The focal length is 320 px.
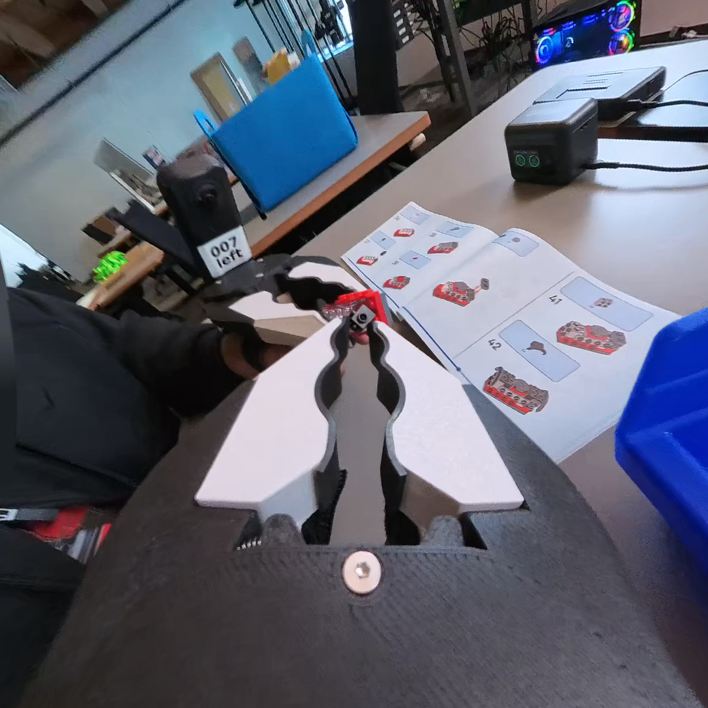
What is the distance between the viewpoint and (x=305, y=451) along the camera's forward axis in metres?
0.07

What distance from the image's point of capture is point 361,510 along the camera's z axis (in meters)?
0.22

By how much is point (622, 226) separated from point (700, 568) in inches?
9.51

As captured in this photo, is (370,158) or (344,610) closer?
(344,610)

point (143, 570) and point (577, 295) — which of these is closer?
point (143, 570)

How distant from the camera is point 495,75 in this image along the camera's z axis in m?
2.10

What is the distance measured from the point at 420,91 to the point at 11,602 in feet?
17.16

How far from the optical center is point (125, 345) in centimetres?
37.1

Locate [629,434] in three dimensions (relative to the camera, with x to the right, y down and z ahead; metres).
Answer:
(0.111, 0.032, 0.126)

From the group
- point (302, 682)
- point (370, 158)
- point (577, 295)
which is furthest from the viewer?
point (370, 158)

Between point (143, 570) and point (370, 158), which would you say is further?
point (370, 158)

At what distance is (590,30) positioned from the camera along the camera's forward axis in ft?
5.44

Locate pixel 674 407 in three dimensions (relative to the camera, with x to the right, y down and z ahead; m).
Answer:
(0.119, 0.020, 0.116)

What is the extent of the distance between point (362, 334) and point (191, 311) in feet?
11.48

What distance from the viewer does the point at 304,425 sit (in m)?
0.08

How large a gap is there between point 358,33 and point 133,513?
5.752ft

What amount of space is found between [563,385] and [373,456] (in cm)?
13.9

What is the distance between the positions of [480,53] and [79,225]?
232.18 inches

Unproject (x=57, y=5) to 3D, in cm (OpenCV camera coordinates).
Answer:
(-383.5, -451.7, 425.5)

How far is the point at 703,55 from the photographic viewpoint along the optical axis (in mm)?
339

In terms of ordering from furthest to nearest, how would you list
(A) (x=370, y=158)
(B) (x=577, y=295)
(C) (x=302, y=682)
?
1. (A) (x=370, y=158)
2. (B) (x=577, y=295)
3. (C) (x=302, y=682)

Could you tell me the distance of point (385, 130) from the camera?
3.444ft

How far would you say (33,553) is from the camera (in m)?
0.21
